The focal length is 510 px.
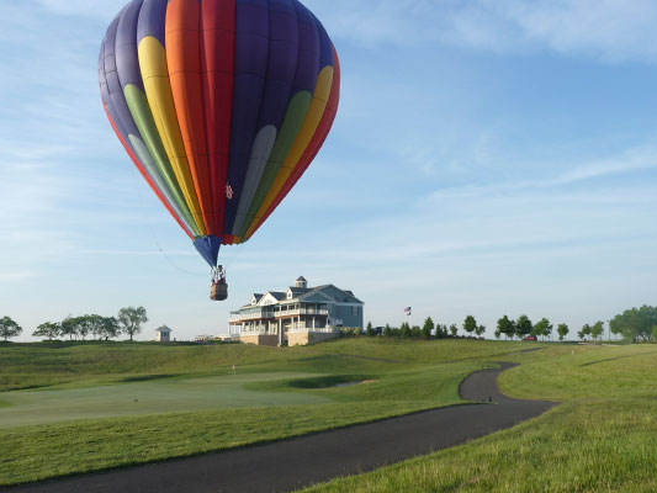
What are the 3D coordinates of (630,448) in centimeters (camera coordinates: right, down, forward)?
(642, 428, 1086)

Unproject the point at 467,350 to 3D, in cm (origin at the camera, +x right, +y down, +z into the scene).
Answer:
(2113, 1581, 7768)

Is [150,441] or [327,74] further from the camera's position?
[327,74]

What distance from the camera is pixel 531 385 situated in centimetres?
3901

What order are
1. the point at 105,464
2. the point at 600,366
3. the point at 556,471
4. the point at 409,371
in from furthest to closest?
the point at 409,371, the point at 600,366, the point at 105,464, the point at 556,471

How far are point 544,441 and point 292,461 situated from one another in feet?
20.9

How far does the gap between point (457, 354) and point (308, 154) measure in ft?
182

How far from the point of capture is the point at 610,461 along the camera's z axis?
9864mm

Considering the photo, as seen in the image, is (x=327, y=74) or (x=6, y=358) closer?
(x=327, y=74)

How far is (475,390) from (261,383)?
55.5 ft

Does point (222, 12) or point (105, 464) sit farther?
point (222, 12)

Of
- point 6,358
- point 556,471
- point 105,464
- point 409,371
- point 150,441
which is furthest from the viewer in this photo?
point 6,358

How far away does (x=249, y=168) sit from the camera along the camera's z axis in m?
25.7

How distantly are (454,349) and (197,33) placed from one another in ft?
216

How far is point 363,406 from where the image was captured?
78.6 ft

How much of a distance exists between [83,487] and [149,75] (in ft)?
61.4

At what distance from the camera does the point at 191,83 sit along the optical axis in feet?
77.9

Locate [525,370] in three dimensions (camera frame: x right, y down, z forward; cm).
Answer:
(1755, 1103, 4553)

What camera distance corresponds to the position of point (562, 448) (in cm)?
1167

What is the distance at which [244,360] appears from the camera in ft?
233

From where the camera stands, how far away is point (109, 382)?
49.9 m

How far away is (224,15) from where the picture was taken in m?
23.8

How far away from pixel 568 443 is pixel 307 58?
2045cm
